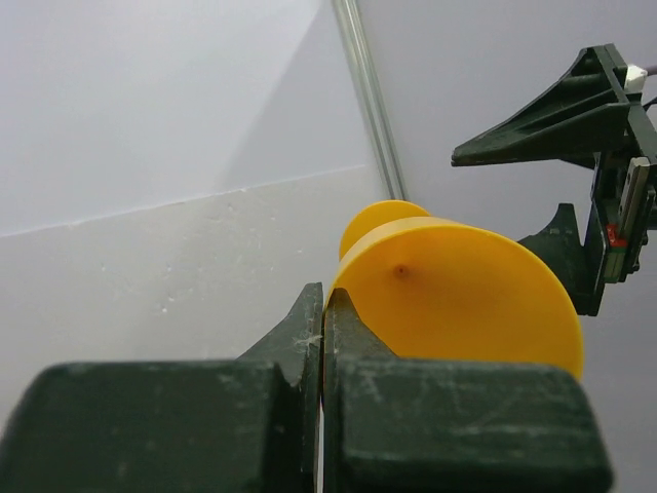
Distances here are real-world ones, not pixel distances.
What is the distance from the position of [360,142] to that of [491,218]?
26.0 cm

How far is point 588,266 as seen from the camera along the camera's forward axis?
0.834 ft

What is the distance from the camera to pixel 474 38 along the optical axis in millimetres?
593

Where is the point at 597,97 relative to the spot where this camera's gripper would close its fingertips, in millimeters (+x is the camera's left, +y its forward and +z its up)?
(-140, 54, 94)

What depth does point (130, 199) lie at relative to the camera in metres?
0.469

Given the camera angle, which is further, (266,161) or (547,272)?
(266,161)

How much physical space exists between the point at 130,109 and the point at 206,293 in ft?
0.792

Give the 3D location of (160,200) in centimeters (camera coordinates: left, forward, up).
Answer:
(20.6, 49.0, 5.8)

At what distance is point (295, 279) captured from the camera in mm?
599

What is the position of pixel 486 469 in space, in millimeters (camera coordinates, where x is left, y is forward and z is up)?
(-11, 29, -16)

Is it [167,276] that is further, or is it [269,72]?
[269,72]

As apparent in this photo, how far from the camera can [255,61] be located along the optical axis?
600 millimetres

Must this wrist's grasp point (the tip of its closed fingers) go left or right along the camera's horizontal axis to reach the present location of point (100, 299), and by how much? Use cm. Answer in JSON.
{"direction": "left", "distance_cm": 24.8}

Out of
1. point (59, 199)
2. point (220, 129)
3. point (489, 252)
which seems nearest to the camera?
point (489, 252)

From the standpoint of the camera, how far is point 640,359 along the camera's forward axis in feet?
1.783

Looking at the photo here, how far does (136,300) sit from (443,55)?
570 mm

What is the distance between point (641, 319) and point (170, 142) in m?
0.659

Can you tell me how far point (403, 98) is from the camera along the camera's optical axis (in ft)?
2.298

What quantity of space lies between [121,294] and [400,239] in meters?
0.424

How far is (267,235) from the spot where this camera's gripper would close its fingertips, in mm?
439

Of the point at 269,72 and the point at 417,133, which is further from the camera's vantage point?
the point at 417,133

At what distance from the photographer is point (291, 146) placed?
0.624m

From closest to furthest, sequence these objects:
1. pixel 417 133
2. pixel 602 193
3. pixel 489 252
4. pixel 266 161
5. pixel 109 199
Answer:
pixel 489 252 < pixel 602 193 < pixel 109 199 < pixel 266 161 < pixel 417 133

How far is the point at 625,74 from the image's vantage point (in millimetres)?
208

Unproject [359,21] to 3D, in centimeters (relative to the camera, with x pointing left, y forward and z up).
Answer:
(-5.5, 71.6, 40.8)

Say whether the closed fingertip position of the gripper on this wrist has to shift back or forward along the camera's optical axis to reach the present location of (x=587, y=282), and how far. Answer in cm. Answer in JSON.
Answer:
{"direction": "forward", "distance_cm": 9.8}

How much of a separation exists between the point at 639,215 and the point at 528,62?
43.8cm
